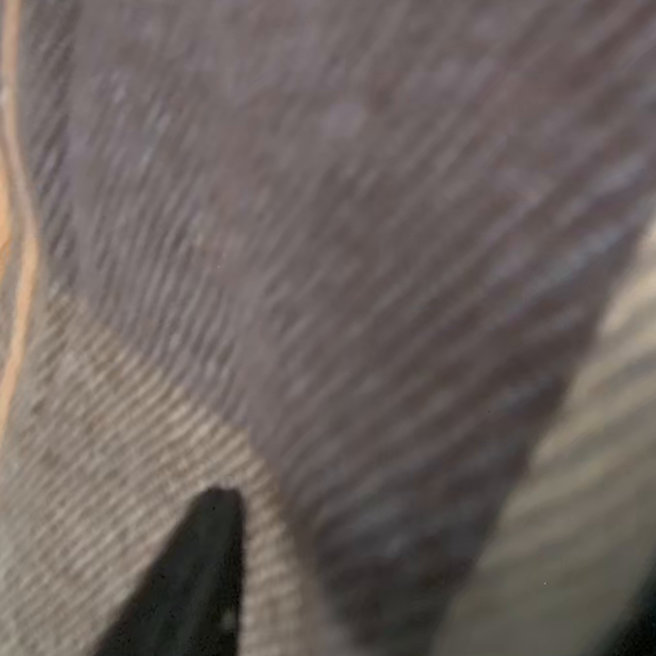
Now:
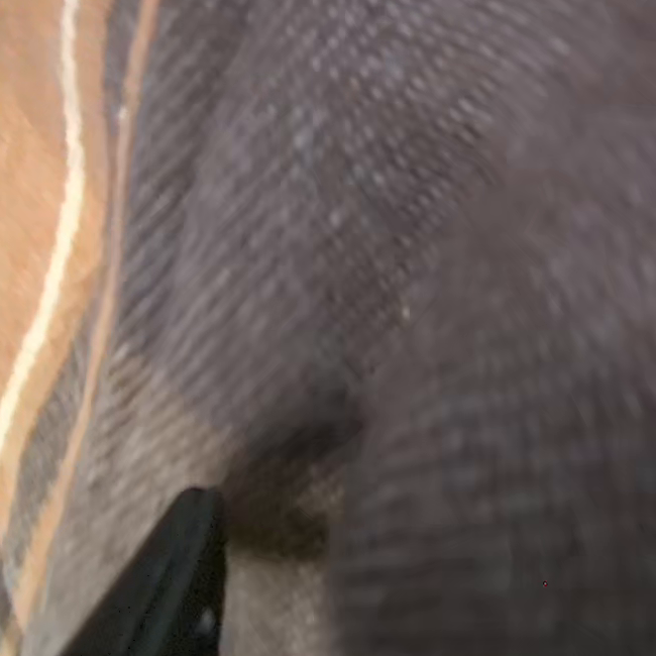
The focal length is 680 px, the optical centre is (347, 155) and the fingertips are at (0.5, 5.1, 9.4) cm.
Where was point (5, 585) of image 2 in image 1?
out of view
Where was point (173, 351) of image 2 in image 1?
[87, 281]
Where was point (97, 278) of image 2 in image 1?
[10, 246]
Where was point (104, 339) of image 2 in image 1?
[29, 290]
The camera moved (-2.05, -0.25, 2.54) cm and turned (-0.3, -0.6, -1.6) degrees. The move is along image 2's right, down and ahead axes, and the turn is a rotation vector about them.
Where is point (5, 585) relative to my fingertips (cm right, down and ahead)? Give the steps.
Match in image 1: out of view, so can't triangulate
Depth by eye ≈ 17.7 cm
Right of the camera ≈ -8.9 cm
Down from the camera ≈ 10.5 cm
Offset = (right, down, depth) − fingertips = (-8.9, 10.5, 17.7) − (0.5, 5.1, 9.4) = (-9.4, 5.4, 8.3) cm
Is that point where the fingertips would close? no
